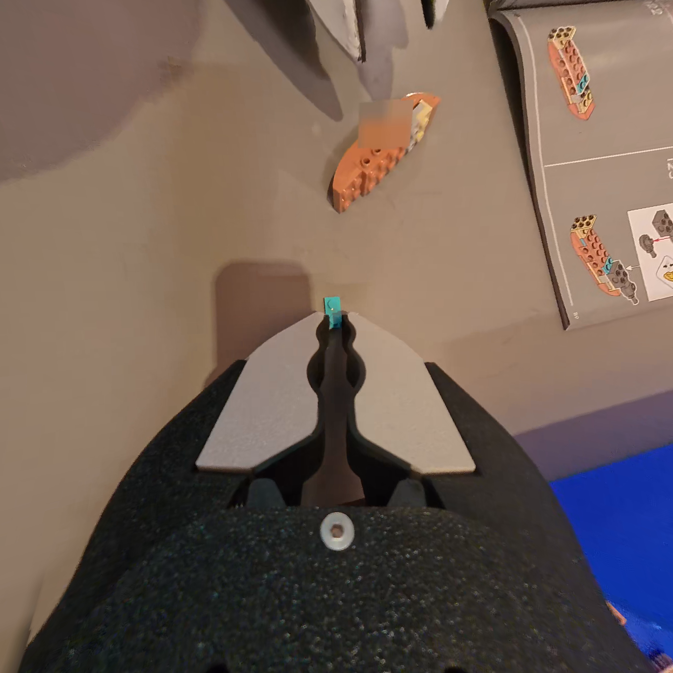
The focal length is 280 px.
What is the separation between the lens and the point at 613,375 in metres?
0.166

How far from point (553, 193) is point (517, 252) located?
41 millimetres

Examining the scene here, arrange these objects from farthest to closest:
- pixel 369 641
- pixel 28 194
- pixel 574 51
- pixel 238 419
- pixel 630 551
pixel 574 51 → pixel 28 194 → pixel 630 551 → pixel 238 419 → pixel 369 641

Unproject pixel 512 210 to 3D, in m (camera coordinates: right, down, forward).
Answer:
(0.102, -0.073, 0.164)

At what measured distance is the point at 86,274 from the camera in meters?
0.135

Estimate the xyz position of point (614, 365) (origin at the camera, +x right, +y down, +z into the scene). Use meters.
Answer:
(0.164, 0.017, 0.166)

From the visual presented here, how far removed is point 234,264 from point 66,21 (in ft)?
0.472

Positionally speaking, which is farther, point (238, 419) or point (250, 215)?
point (250, 215)

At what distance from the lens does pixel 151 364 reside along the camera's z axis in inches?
5.40

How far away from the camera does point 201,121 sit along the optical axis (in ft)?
0.477

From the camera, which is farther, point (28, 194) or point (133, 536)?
point (28, 194)

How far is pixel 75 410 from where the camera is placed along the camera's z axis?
13.2cm

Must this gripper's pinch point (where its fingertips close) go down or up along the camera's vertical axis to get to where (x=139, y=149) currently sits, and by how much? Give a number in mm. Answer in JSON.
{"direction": "up", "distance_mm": 84}

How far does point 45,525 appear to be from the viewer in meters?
0.128

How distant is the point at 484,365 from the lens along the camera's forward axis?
0.516 ft

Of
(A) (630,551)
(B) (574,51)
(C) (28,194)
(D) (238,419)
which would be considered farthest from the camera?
(B) (574,51)

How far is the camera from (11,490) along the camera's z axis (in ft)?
0.417

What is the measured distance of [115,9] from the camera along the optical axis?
14.2cm

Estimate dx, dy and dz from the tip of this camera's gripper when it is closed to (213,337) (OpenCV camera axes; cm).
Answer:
(-6.1, 1.0, -0.3)

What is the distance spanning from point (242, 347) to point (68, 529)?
112 millimetres

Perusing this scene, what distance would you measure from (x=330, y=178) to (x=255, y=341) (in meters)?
0.096

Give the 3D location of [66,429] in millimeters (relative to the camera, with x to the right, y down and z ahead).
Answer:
(-125, 43, 131)

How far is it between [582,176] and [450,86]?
3.67 inches

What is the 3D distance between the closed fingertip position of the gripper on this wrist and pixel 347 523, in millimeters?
102

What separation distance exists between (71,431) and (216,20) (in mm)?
219

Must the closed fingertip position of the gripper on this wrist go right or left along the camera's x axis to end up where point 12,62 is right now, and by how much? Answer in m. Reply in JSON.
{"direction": "left", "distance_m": 0.155}

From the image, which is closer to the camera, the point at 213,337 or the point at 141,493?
the point at 141,493
